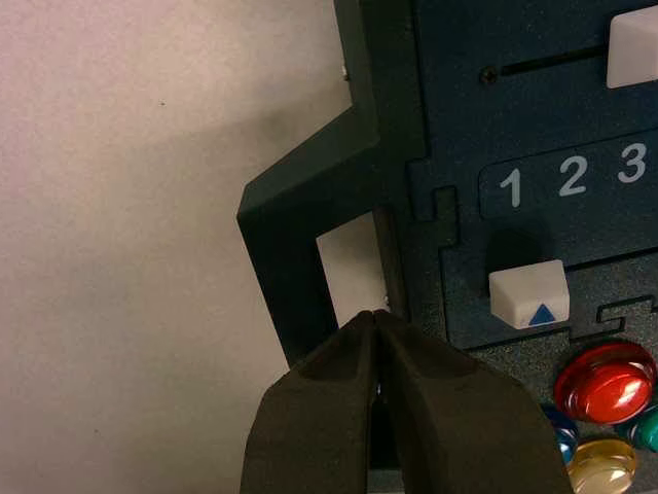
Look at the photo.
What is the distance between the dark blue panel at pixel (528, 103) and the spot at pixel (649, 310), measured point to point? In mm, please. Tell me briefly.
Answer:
roughly 77 mm
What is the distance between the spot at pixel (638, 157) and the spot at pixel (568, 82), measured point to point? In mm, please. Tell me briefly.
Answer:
roughly 28 mm
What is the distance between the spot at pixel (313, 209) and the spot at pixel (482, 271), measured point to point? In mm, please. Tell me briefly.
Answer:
roughly 47 mm
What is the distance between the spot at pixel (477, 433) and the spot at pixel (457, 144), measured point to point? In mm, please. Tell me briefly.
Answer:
roughly 59 mm
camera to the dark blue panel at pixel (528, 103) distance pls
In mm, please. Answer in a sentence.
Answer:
It's 94 mm away.
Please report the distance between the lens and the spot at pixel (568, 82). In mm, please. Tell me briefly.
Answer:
Maybe 92 mm.
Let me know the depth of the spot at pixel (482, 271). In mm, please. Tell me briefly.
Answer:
About 114 mm.
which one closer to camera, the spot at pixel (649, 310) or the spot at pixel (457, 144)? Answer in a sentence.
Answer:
It looks like the spot at pixel (457, 144) is nearer.
